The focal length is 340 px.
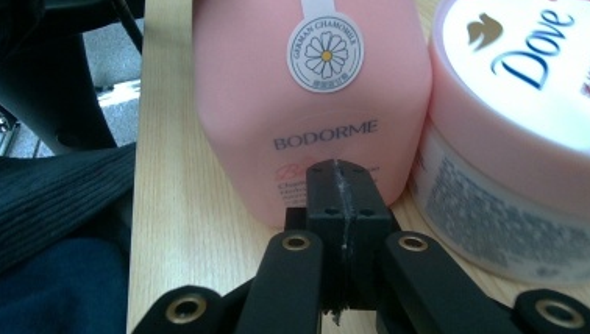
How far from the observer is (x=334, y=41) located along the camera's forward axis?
7.7 centimetres

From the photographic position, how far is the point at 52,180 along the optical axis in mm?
183

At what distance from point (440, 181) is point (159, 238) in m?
0.121

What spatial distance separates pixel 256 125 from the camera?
84mm

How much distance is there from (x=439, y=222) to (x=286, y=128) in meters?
0.078

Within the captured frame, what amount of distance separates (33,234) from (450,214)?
0.190 metres

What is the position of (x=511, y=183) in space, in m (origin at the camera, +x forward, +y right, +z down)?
(0.088, 0.057, 0.004)

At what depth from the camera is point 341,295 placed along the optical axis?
0.267 feet

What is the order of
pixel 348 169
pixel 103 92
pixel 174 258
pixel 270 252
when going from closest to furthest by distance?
pixel 270 252 → pixel 348 169 → pixel 174 258 → pixel 103 92

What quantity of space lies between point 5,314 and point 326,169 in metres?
0.160

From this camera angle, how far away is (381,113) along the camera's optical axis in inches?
3.37

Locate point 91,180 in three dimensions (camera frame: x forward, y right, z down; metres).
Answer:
(0.195, -0.116, 0.008)

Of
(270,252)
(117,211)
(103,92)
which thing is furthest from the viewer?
(103,92)

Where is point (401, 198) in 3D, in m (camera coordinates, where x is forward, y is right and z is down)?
(0.149, 0.047, 0.014)

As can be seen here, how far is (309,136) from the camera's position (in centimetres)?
8.7

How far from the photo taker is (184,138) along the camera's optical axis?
0.623 feet

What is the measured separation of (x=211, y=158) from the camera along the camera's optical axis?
0.585ft

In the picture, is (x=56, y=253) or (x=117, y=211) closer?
(x=56, y=253)

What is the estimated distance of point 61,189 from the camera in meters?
0.182

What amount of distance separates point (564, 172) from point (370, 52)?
0.052 meters

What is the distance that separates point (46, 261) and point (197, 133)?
0.099 m

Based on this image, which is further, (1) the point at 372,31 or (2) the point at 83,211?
(2) the point at 83,211

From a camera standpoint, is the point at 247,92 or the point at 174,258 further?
the point at 174,258
